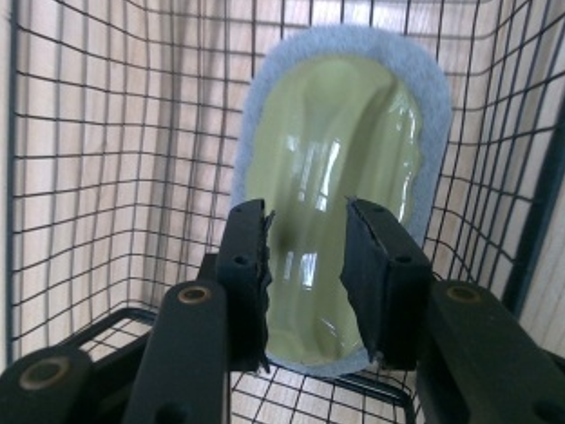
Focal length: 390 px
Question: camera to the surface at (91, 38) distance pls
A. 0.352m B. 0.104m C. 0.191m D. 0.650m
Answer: C

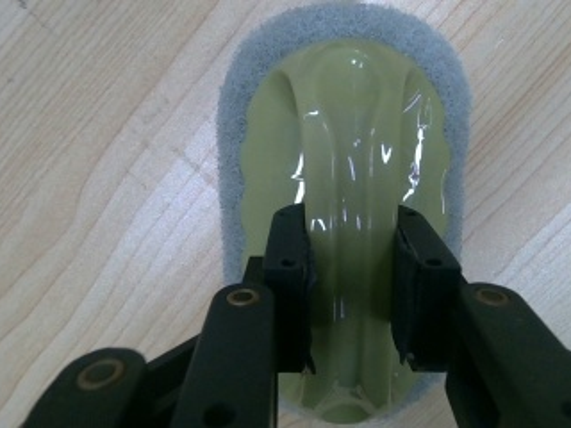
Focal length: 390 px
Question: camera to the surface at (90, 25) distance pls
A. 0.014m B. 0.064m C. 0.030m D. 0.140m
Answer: D

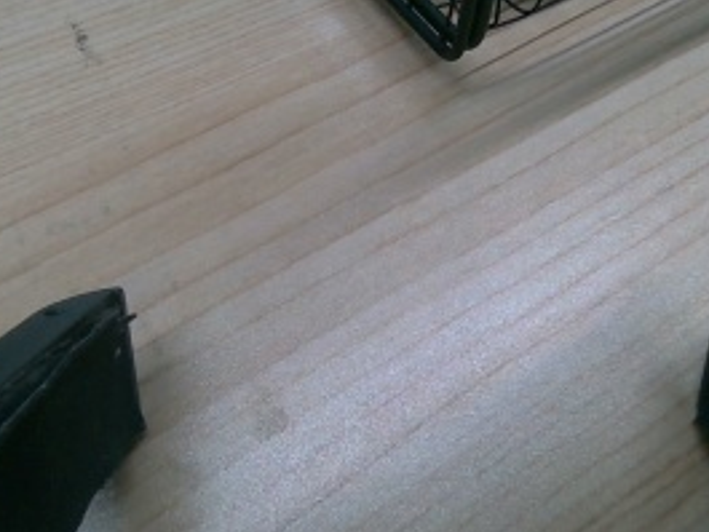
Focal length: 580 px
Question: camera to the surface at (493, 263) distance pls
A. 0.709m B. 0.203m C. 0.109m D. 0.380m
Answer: C

